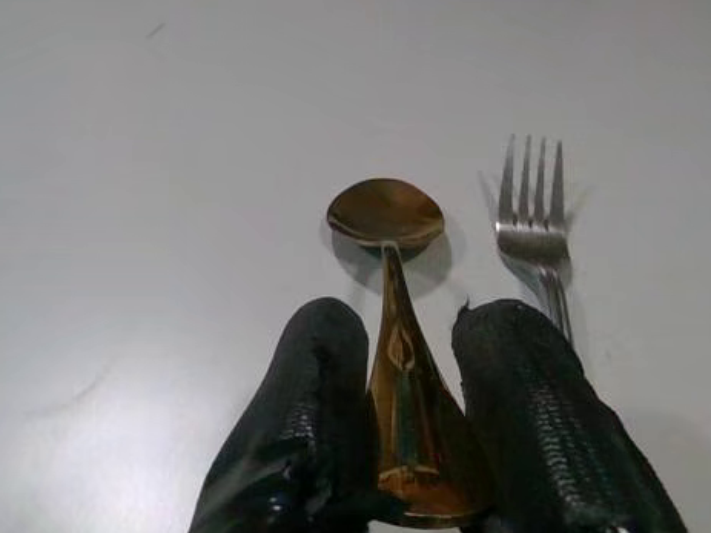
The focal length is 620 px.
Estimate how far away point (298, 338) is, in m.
0.09
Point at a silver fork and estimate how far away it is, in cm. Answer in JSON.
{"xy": [530, 241], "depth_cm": 22.1}
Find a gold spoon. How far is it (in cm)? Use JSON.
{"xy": [432, 458], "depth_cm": 8.2}
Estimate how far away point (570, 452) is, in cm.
6.5
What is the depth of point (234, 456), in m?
0.07
